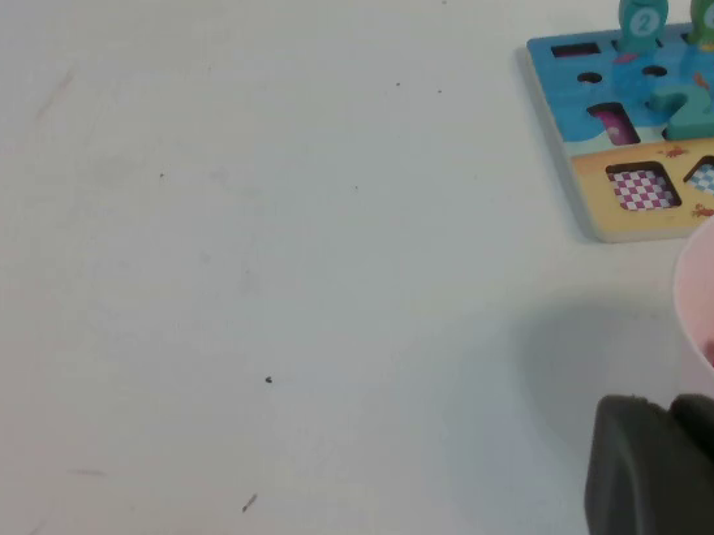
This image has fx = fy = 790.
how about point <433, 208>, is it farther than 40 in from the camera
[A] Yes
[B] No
[B] No
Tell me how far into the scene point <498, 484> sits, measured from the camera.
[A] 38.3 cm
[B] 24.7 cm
[B] 24.7 cm
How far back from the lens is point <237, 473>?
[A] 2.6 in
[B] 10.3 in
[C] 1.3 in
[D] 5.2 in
[B] 10.3 in
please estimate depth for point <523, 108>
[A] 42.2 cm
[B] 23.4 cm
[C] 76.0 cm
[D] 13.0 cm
[A] 42.2 cm
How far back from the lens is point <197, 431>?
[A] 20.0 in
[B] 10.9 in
[B] 10.9 in
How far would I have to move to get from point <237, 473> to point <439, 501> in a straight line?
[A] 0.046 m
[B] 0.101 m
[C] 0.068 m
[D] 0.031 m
[C] 0.068 m
